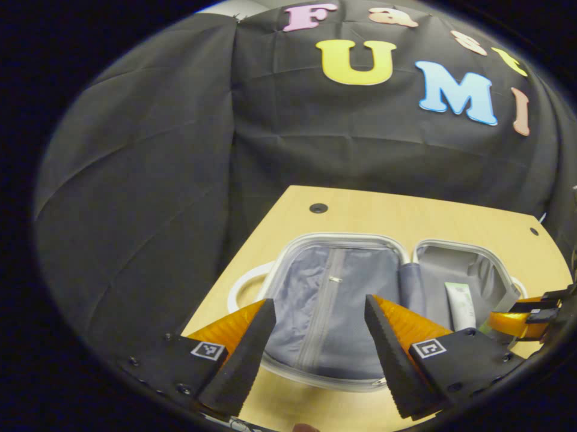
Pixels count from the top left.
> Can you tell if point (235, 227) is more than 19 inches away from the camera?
Yes
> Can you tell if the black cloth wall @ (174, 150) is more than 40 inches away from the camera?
No
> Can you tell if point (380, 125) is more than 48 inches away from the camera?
No
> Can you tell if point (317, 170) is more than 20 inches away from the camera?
Yes
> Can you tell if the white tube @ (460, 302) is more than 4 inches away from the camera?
Yes
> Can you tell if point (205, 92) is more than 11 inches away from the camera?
Yes
